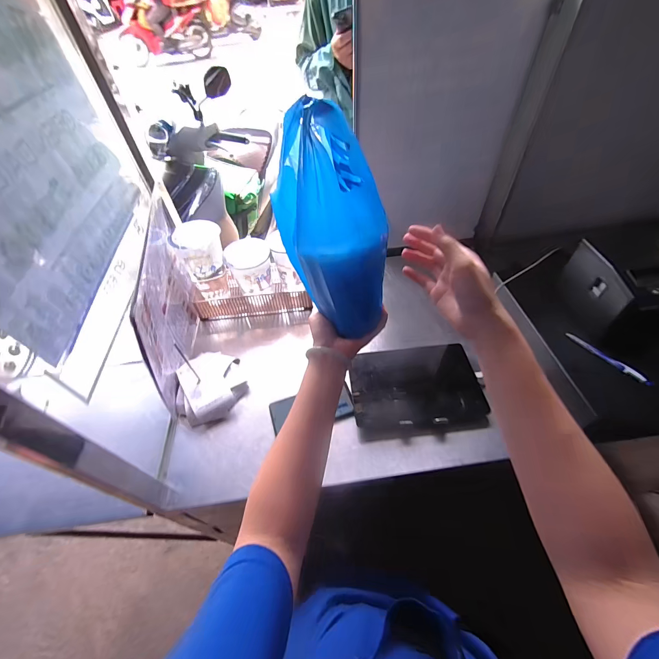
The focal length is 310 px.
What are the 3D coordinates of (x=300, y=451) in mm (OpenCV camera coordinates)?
(-33, 136, 349)

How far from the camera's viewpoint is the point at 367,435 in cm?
59.2

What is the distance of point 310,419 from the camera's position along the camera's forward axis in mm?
369

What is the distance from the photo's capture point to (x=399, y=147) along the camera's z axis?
2.537 feet

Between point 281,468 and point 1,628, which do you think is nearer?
point 281,468

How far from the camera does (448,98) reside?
72.2cm

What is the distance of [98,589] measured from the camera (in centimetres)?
115.3

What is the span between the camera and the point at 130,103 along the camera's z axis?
1.319m

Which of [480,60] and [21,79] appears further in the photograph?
[480,60]

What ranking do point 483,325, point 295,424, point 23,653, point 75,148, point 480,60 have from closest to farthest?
point 483,325 → point 295,424 → point 75,148 → point 480,60 → point 23,653

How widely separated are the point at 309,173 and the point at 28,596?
1.746 metres

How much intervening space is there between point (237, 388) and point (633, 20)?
1.425 m

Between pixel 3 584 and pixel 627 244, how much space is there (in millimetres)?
2502

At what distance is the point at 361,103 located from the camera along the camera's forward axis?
2.266ft

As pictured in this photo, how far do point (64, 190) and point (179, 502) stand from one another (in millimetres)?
513

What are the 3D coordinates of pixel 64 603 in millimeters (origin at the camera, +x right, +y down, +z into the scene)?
(-947, 977, 1121)

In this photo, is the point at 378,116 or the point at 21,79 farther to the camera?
the point at 378,116

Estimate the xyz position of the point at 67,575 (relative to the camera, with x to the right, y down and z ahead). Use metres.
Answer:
(-0.975, 0.915, 1.167)

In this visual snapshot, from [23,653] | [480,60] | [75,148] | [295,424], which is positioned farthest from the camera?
[23,653]

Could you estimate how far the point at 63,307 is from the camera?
1.298 feet

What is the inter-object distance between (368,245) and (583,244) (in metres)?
0.504

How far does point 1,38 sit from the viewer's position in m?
0.357
